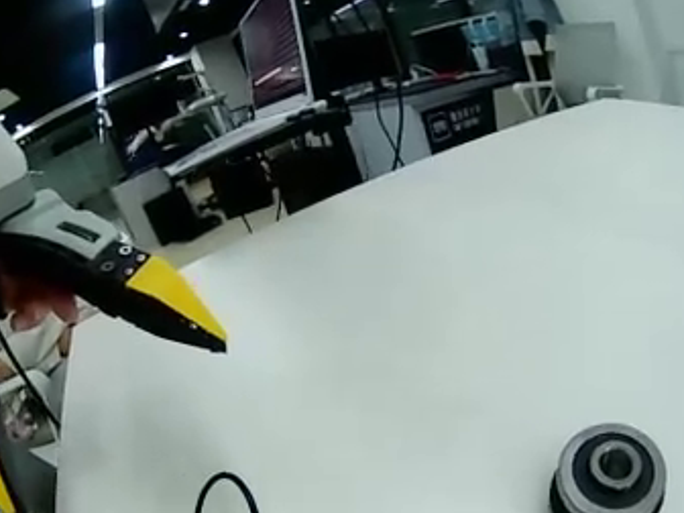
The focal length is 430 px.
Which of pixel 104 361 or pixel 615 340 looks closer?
pixel 615 340

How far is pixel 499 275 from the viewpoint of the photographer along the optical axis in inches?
10.87

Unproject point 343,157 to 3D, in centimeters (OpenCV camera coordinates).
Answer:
(0.8, -20.0, 86.4)

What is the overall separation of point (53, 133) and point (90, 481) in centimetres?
525.5

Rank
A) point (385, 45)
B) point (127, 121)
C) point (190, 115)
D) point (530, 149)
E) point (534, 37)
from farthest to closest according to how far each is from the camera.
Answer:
point (127, 121) > point (190, 115) > point (385, 45) > point (534, 37) > point (530, 149)

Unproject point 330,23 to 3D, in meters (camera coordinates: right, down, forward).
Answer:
(0.015, -2.506, 4.160)

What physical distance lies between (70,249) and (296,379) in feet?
0.454

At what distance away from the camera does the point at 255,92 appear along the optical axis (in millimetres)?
868

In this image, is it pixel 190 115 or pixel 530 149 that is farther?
pixel 190 115

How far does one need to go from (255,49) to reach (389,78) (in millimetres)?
2029

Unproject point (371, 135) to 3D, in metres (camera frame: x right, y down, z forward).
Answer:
(0.168, -0.619, 2.154)

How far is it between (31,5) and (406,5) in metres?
3.255

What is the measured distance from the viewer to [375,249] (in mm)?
371

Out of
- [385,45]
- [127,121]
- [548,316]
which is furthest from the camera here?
[127,121]

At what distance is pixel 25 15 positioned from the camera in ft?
8.201

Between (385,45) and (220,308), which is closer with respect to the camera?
(220,308)

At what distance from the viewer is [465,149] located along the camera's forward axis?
2.072 ft

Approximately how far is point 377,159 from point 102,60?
3718mm

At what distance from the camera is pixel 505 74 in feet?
6.835

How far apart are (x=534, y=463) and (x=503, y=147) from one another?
0.532 metres

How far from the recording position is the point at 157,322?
158mm

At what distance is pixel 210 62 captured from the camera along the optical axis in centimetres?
465.0

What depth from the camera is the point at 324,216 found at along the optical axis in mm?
503
